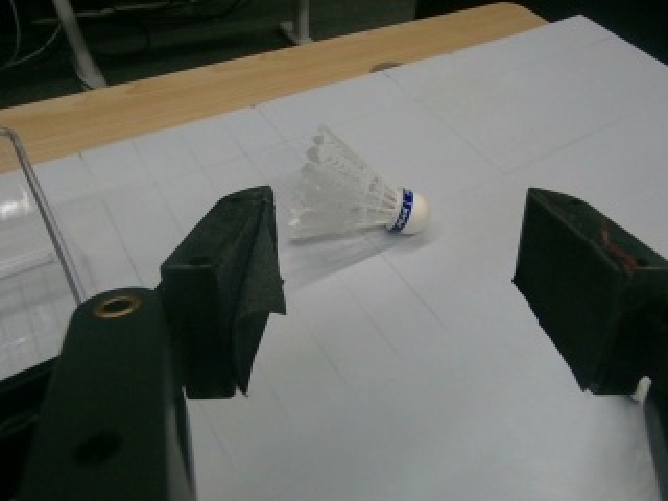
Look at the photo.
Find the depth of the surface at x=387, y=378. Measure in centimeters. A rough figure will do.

21 centimeters.

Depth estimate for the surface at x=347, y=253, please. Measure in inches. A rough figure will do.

Looks like 10 inches.

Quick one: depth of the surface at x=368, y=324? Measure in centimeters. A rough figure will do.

23 centimeters or so.

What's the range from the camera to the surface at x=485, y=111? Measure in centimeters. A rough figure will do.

36 centimeters, roughly.

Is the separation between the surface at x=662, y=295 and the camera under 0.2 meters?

Yes

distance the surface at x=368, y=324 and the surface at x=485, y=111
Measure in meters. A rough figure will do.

Around 0.23 meters, point to point.

